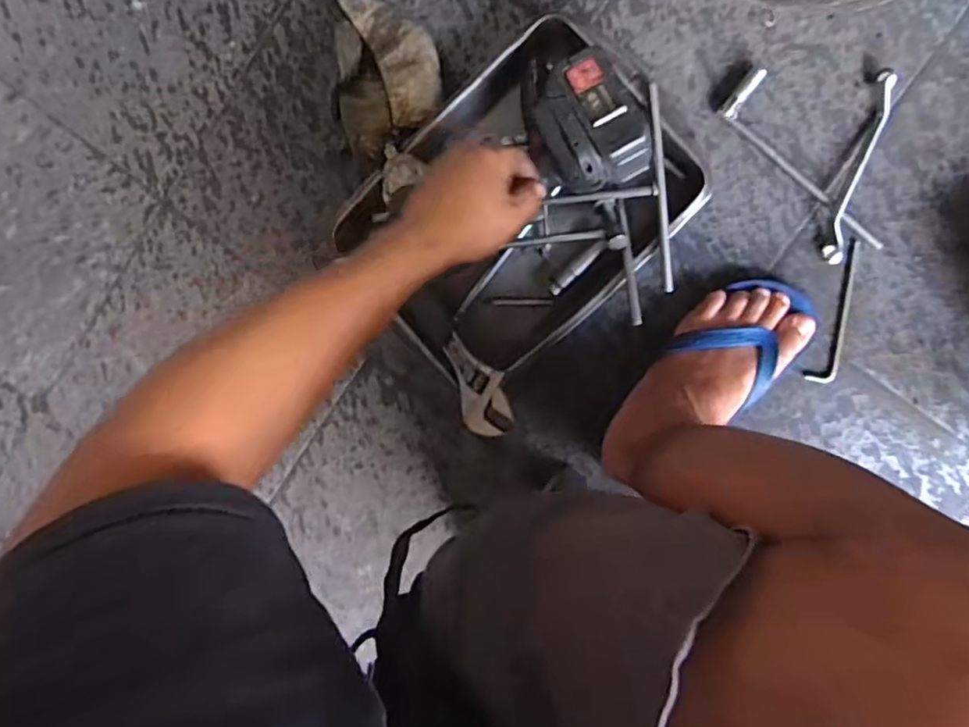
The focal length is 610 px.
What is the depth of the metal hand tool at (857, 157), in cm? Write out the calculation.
Opposite edges: (890, 69), (829, 263)
True size parallel to the image plane ≈ 20.1 cm
Apparent size = √((890 - 829)² + (263 - 69)²) = 203 px
Depth = focal length × true size / apparent size = 610 × 20.1 / 203 = 60.4 cm
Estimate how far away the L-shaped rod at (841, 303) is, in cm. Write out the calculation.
Opposite edges: (859, 241), (809, 382)
True size parallel to the image plane ≈ 15.1 cm
Apparent size = √((859 - 809)² + (382 - 241)²) = 150 px
Depth = focal length × true size / apparent size = 610 × 15.1 / 150 = 61.4 cm
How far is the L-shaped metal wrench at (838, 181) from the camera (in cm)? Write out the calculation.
Opposite edges: (876, 69), (875, 249)
True size parallel to the image plane ≈ 17.9 cm
Apparent size = √((876 - 875)² + (249 - 69)²) = 180 px
Depth = focal length × true size / apparent size = 610 × 17.9 / 180 = 60.7 cm
